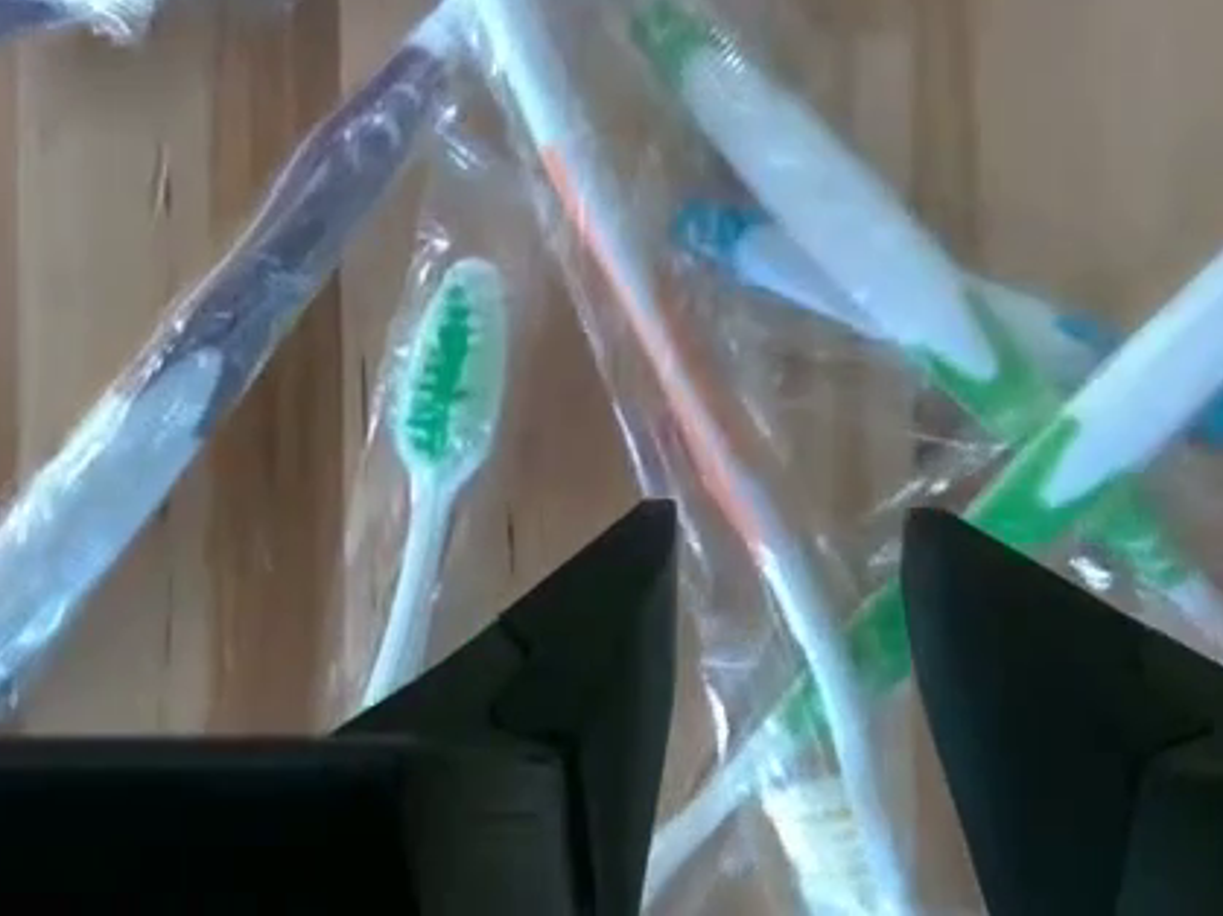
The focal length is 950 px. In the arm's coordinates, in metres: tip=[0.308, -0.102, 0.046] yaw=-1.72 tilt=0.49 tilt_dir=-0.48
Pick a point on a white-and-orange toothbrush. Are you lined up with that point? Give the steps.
White-and-orange toothbrush: pixel (701, 450)
Spot straight below the gripper: (745, 552)
Error right in the picture ≈ -0.006 m
Error up in the picture ≈ 0.015 m
Picture right, in the arm's axes = (cos(yaw), sin(yaw)) = (cos(-1.72), sin(-1.72)) = (-0.149, -0.989)
Picture up, in the arm's axes = (-sin(yaw), cos(yaw)) = (0.989, -0.149)
Move = error right × picture right + error up × picture up = -0.006 × (-0.149, -0.989) + 0.015 × (0.989, -0.149) = (0.016, 0.004) m
Goal = tip + move = (0.308, -0.102) + (0.016, 0.004) = (0.324, -0.098) m
Length of the move = √(0.016² + 0.004²) = 0.016 m
Lined up (within 0.02 m)? 0.016 < 0.02, so yes
